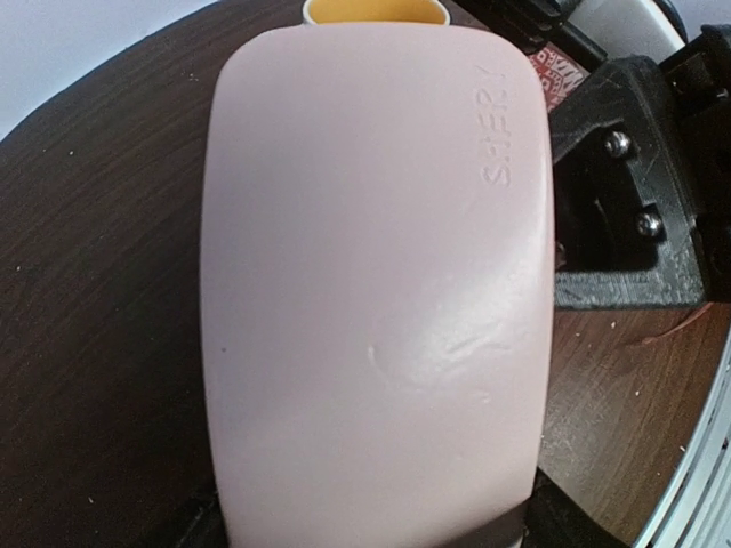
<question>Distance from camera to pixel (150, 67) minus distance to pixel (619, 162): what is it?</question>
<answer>From the viewpoint, pixel (150, 67) is farther than pixel (619, 162) by approximately 25.0 centimeters.</answer>
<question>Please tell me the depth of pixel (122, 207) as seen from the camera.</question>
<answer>The distance between the lens and pixel (122, 207) is 25.7 centimeters.</answer>
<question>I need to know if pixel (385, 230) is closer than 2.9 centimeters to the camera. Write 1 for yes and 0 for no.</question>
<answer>0</answer>
